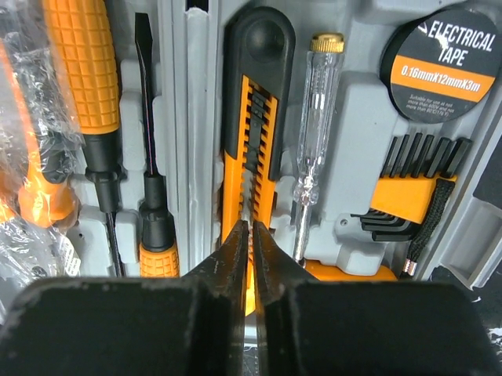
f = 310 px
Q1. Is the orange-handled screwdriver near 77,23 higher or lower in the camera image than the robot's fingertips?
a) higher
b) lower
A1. a

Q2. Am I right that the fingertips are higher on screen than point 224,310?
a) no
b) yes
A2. b

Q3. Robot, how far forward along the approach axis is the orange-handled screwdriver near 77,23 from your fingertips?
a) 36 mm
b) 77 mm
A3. a

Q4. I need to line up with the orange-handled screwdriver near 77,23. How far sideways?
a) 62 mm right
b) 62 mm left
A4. b

